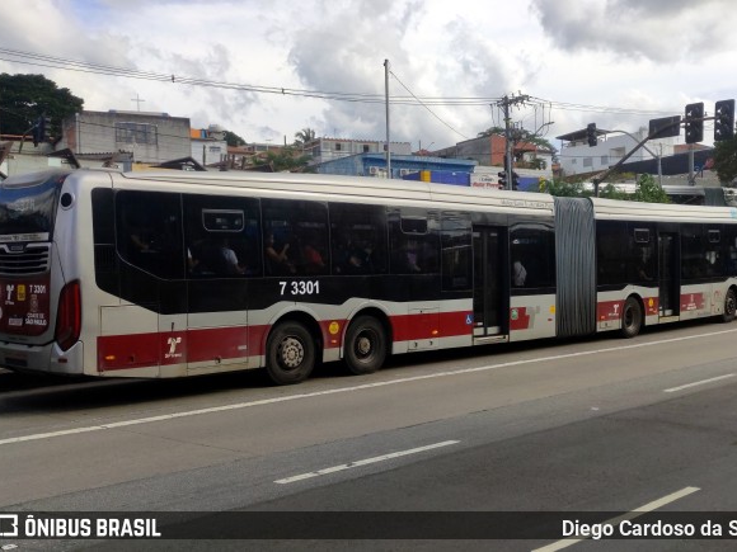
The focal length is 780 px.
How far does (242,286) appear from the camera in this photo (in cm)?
1124

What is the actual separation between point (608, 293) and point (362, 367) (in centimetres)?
749

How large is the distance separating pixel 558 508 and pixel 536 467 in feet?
3.76

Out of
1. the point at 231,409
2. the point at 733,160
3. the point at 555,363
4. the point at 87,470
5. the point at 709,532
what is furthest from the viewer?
the point at 733,160

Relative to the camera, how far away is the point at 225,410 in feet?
33.2

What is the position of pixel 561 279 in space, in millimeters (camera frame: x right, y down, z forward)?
(4097, 81, 16576)

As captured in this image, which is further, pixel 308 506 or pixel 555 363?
pixel 555 363

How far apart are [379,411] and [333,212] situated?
153 inches

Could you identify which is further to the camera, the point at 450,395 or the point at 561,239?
the point at 561,239

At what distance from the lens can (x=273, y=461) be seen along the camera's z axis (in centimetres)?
737

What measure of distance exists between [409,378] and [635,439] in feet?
16.8

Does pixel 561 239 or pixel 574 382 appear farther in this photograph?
pixel 561 239

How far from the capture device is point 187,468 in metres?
7.12

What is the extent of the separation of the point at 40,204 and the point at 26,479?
4415 millimetres

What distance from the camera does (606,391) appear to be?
36.5ft

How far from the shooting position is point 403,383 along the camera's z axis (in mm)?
12191

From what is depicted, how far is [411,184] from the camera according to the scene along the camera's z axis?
45.1 feet

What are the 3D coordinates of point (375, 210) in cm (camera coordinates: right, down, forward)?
(12, -111, 1315)

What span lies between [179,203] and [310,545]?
652cm

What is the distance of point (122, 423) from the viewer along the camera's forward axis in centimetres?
933

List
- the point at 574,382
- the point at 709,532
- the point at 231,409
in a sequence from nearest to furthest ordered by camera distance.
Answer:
1. the point at 709,532
2. the point at 231,409
3. the point at 574,382

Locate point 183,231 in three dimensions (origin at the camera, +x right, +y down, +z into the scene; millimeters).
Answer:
(-2516, -606, 10646)

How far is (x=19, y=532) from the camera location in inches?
213
